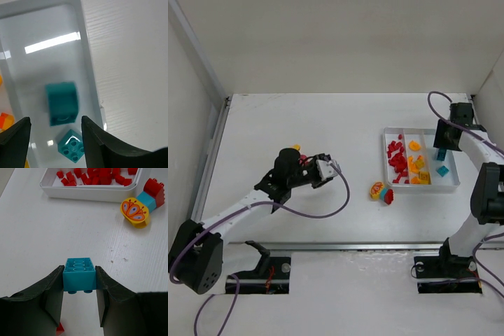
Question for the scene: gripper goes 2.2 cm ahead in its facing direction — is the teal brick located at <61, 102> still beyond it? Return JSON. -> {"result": true}
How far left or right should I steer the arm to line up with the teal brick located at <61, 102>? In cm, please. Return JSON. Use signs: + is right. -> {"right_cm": 0.6}
